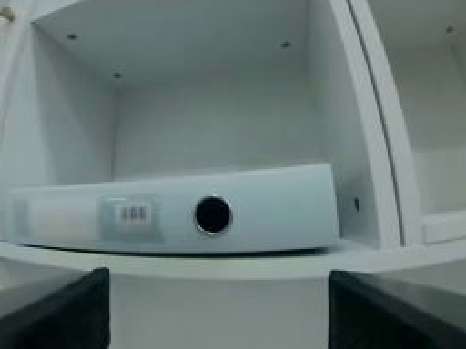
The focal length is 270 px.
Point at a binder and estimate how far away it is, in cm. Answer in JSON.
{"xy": [177, 209], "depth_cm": 20.1}
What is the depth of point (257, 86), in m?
0.486
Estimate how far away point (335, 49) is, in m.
0.243
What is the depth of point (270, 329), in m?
0.378
